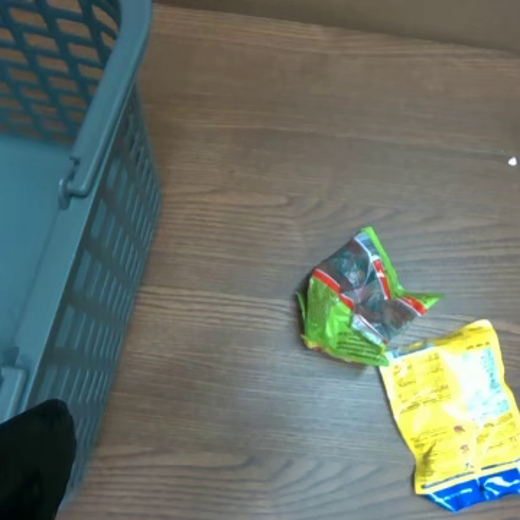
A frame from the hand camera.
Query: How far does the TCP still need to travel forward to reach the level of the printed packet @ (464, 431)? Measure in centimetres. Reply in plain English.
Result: Moving straight along its axis, the tool tip reaches the level of the printed packet @ (464, 431) after 28.2cm.
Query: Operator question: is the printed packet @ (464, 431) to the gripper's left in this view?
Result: no
